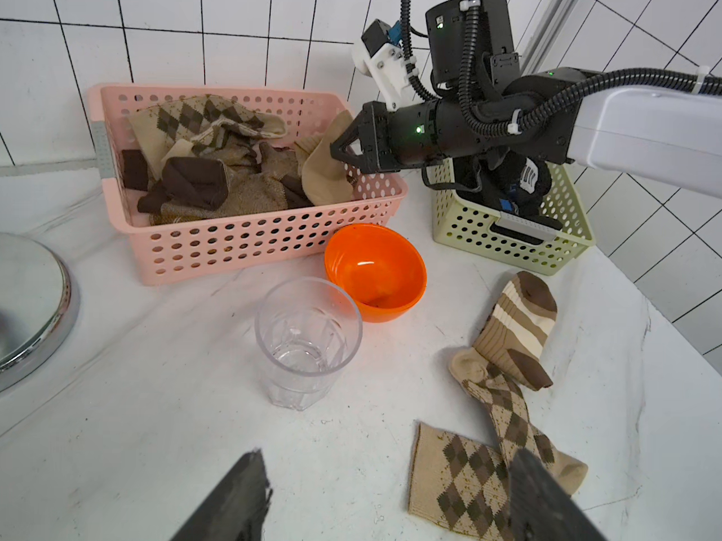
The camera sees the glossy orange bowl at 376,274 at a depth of 43.9 cm.
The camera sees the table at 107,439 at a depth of 29.5 cm.
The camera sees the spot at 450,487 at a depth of 34.2 cm.
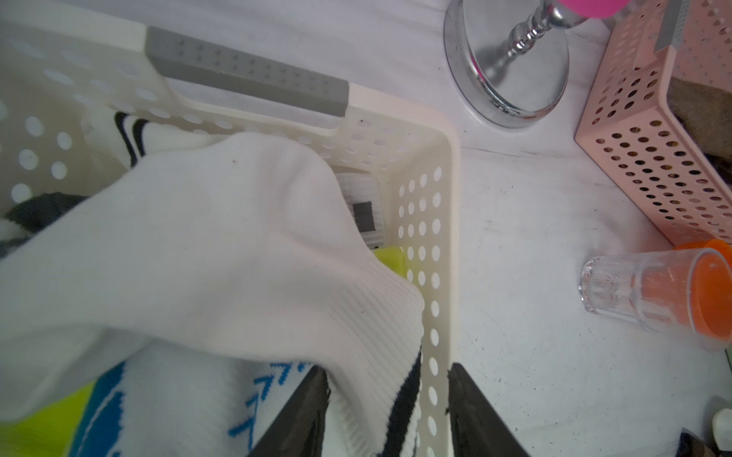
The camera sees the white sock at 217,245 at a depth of 9.7 cm.
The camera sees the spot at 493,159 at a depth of 25.4 cm.
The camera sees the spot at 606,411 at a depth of 29.5 cm.
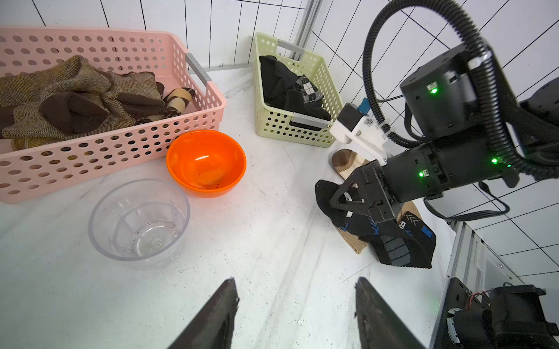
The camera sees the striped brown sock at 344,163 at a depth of 47.6 cm.
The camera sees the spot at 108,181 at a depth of 27.9 cm.
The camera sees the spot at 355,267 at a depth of 35.7 cm.
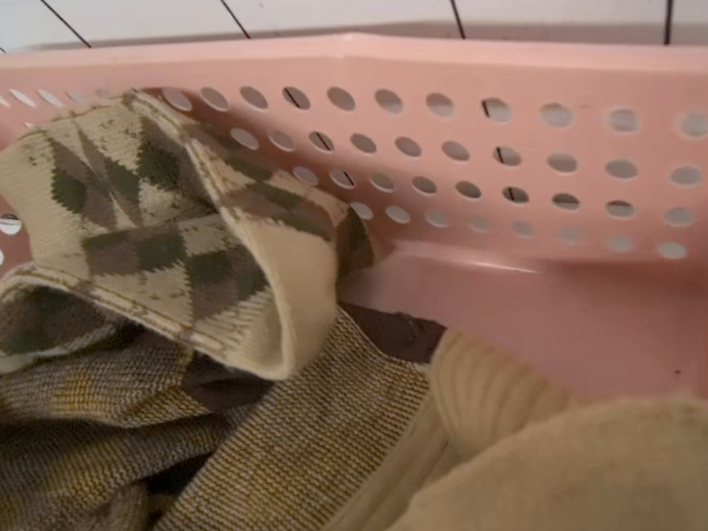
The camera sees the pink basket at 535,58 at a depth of 11.4 cm.
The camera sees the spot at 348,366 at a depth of 14.3 cm.
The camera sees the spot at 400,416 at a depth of 13.3 cm.
